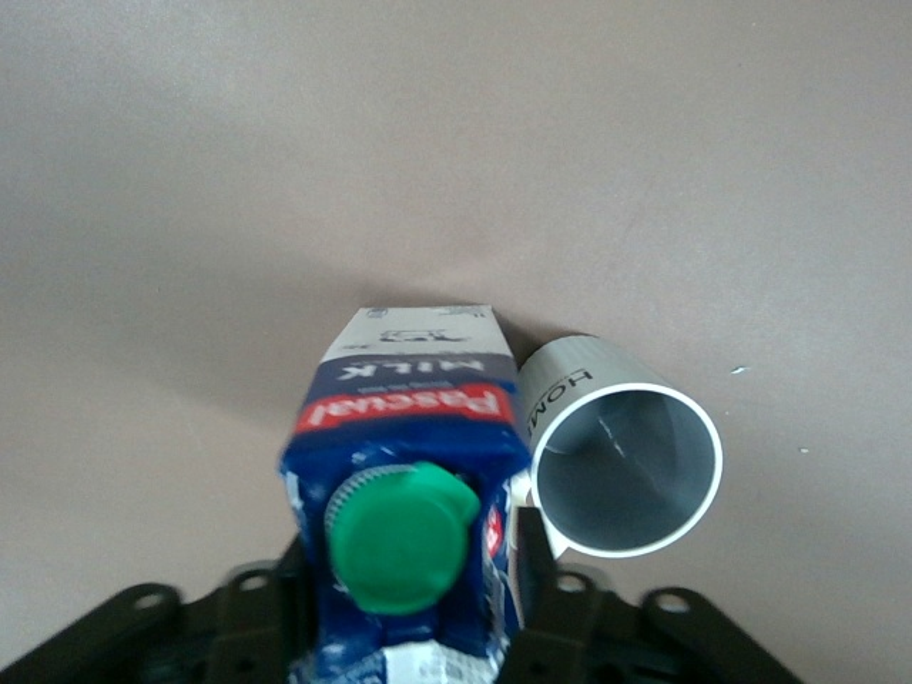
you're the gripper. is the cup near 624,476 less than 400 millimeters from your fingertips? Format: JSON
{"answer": true}
